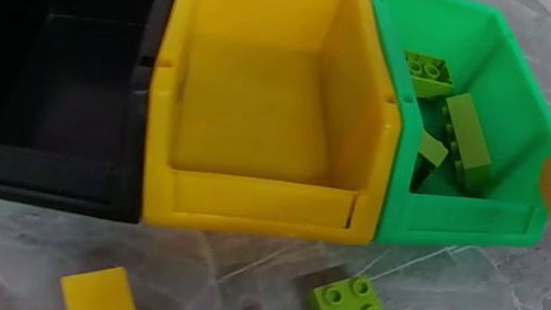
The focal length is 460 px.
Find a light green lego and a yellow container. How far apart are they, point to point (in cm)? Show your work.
Light green lego: at (470, 153), depth: about 29.8 cm
Yellow container: at (275, 123), depth: about 30.3 cm
Gap across the image: about 13.1 cm
Depth gap = 30.3 - 29.8 = 0.5 cm
Total distance = sqrt(gap across the image^2 + depth gap^2) = sqrt(13.1^2 + 0.5^2) = 13.1 cm
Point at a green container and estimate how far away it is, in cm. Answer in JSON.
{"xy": [422, 19], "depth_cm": 34.1}
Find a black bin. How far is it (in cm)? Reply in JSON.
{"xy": [47, 72], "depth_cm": 26.7}
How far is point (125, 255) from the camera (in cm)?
21.9
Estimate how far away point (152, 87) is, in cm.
19.6
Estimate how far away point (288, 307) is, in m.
0.23
